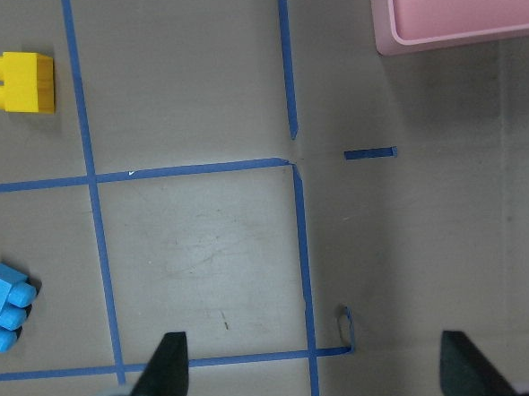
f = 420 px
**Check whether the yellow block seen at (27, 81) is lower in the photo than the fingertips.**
no

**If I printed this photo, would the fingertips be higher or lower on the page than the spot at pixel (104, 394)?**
higher

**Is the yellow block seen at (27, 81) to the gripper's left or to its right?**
left

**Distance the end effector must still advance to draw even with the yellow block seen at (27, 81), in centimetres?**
about 29.9 cm

